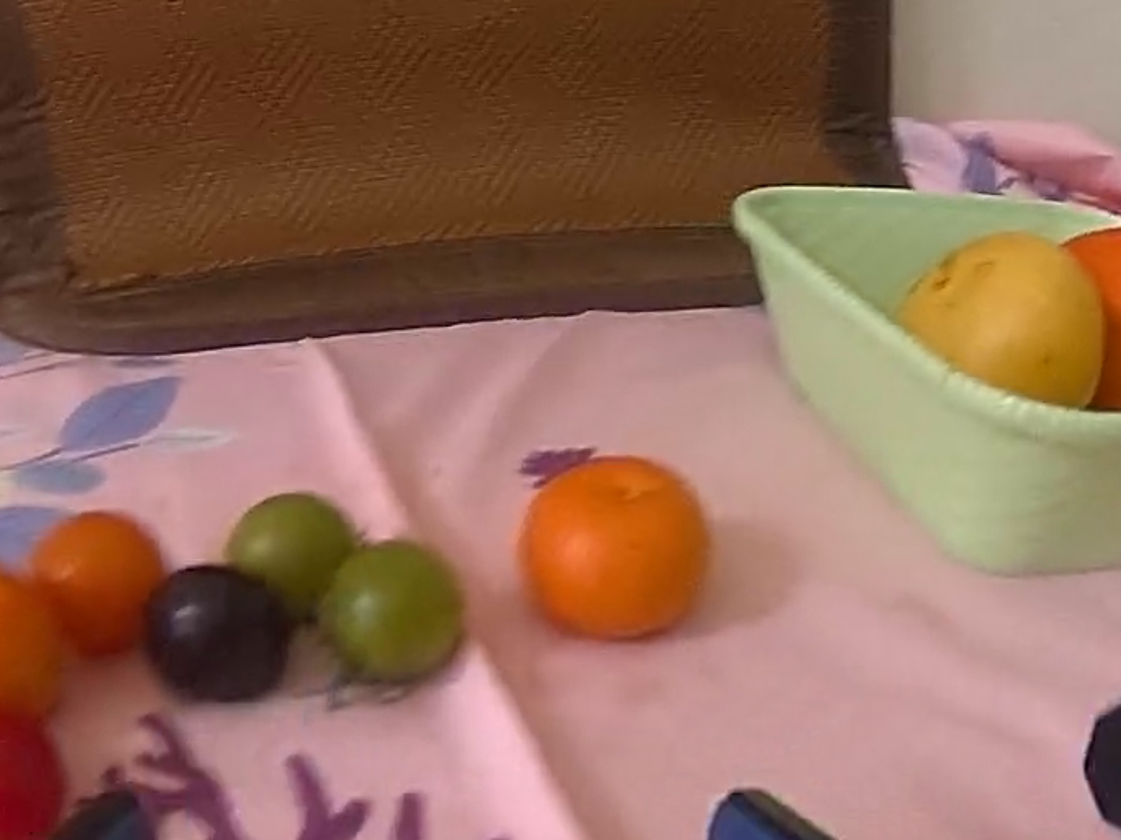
Question: Which of the yellow fruit @ (x=1006, y=317) or the single orange @ (x=611, y=545) could be slid left, as the camera sees it, without getting any closer to the other?
Answer: the single orange

Question: Looking at this photo directly, which side of the picture is the green basket @ (x=1071, y=496) on, right or left?
Answer: right

Question: If a tracker's offset is estimated x minus true x (rightward positive), and it put the estimate on the single orange @ (x=611, y=545) when the truth was the yellow fruit @ (x=1006, y=317), is the offset positive or negative?
Answer: negative

